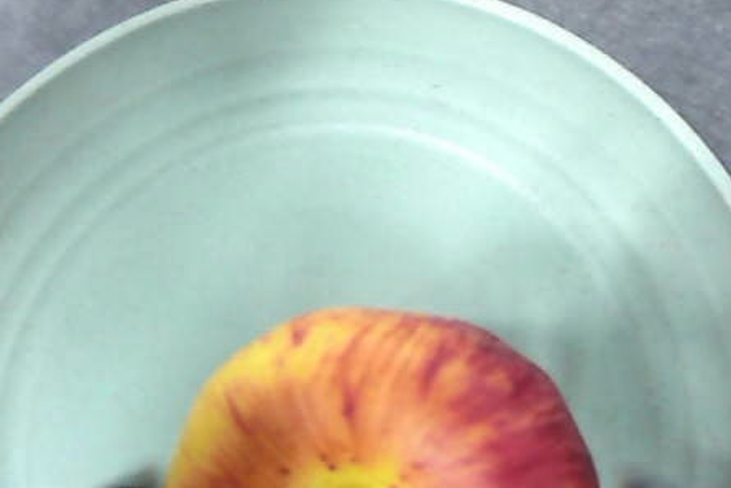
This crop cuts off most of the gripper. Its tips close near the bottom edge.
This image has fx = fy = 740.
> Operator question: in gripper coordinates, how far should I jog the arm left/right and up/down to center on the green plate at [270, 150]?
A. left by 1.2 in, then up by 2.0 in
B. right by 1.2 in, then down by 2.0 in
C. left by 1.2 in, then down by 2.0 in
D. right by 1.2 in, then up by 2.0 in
A.
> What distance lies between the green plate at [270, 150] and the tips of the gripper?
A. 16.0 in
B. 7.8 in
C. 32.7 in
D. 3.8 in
D.
